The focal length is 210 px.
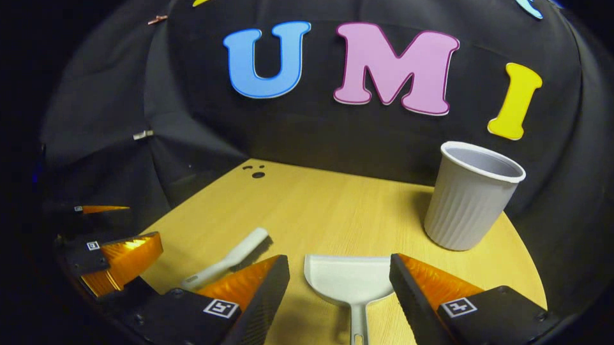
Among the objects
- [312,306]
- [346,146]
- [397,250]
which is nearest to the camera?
[312,306]

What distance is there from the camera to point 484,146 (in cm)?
48.1

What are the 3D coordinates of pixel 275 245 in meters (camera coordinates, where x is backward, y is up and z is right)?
(-0.480, -0.207, -0.085)

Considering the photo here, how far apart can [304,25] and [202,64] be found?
47.6 centimetres

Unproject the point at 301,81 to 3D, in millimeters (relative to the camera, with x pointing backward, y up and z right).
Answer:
(-603, 334, -27)

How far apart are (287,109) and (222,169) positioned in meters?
0.436

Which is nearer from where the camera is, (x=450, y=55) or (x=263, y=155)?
(x=450, y=55)

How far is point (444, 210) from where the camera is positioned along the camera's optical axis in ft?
1.281

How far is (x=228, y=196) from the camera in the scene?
68.5 centimetres

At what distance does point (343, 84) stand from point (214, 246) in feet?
2.089

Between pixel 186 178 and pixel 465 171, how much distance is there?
976mm

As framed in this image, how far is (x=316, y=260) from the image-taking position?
409mm

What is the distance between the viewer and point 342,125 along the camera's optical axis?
0.650 metres

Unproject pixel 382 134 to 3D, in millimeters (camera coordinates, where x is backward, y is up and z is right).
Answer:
(-614, 142, 241)

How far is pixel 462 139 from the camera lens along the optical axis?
1.663ft

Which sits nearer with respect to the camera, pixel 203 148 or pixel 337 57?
pixel 337 57

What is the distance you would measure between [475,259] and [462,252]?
1.94 inches

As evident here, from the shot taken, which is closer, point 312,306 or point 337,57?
point 312,306

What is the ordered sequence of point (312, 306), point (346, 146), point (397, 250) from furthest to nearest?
point (346, 146) → point (397, 250) → point (312, 306)

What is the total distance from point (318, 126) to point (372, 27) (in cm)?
41.5

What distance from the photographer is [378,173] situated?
28.12 inches

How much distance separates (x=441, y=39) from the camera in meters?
0.349

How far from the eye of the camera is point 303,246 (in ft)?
1.562
